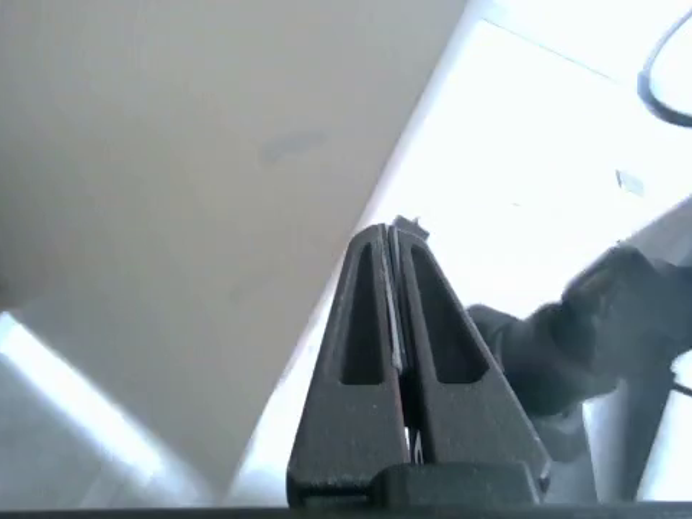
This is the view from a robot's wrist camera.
3D dist the spot at (124,426) to the spot at (91,389) (cm) ... 7.3
the spot at (43,438) range from camera (cm) ... 65.0
nearer the camera, the spot at (117,167) or the spot at (124,426) ... spot at (117,167)
distance camera to the spot at (91,389) (cm) ... 70.0
